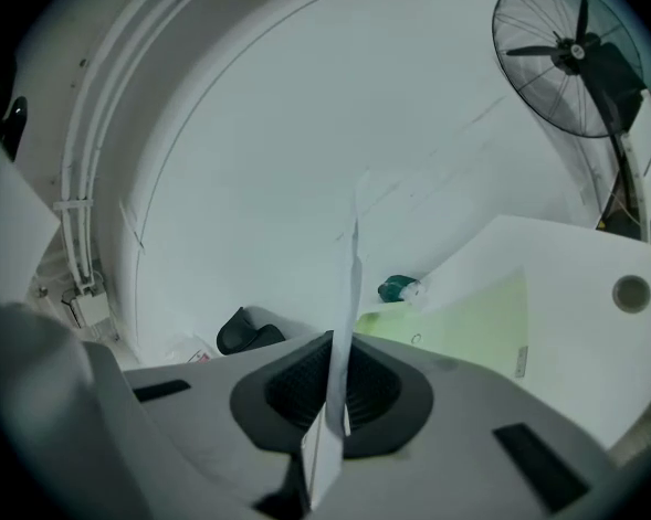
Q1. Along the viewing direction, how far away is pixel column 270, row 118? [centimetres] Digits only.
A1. 56.9

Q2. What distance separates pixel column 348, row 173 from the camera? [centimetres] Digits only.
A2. 56.6

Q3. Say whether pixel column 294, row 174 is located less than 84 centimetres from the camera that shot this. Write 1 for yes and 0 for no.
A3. 1

